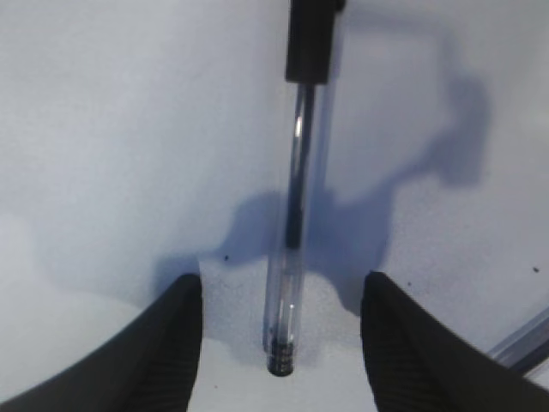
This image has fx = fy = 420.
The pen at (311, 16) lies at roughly 9.7 centimeters from the camera.
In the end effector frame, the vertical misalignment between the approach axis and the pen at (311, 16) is 7.5 centimeters up.
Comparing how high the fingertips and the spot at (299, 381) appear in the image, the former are higher.
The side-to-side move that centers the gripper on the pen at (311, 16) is 0.6 centimeters right.
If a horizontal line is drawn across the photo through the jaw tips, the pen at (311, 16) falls above it.
